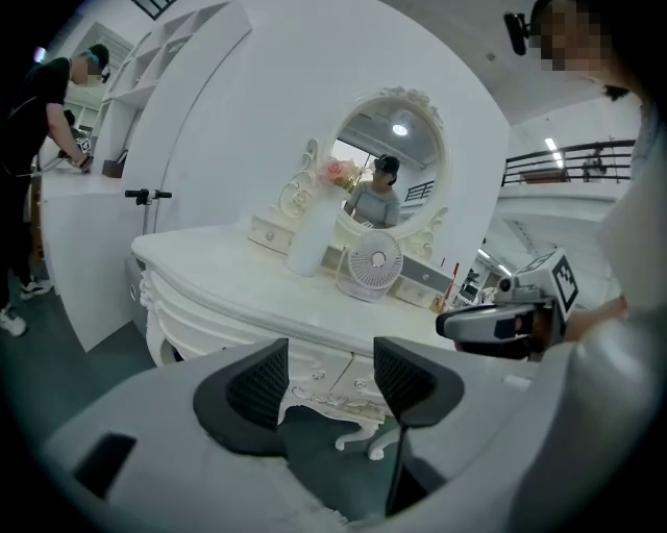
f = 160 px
Depth to the drawer seen at (316, 370), please. Tell me briefly.
Answer:
Around 9.6 inches.
What's the distance to the spot at pixel (191, 306) from the camera position? Tell me briefly.
Answer:
7.6 inches or so.
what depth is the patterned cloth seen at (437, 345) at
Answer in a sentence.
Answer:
There isn't a patterned cloth in this view.
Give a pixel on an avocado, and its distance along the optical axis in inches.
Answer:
I can't spot any avocado.
